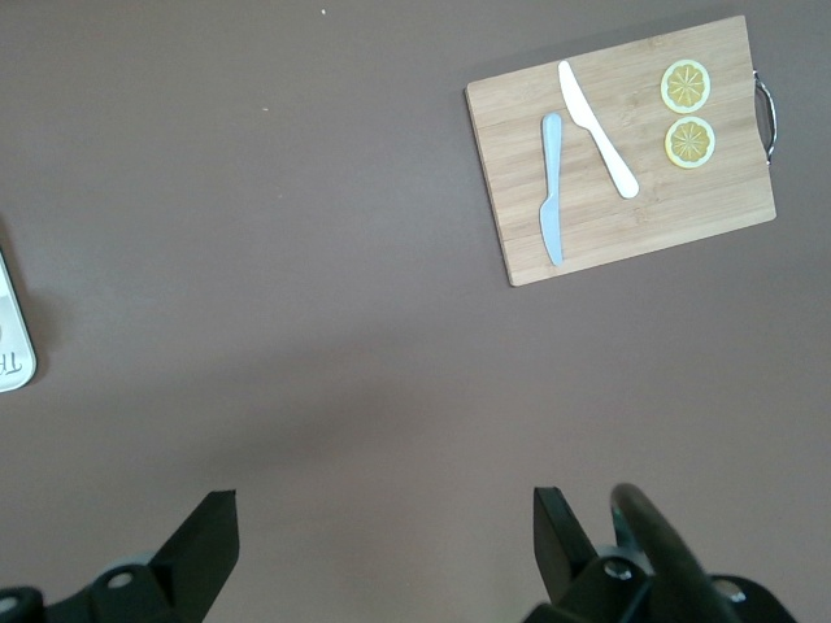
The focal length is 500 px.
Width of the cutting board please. 32.6 centimeters.
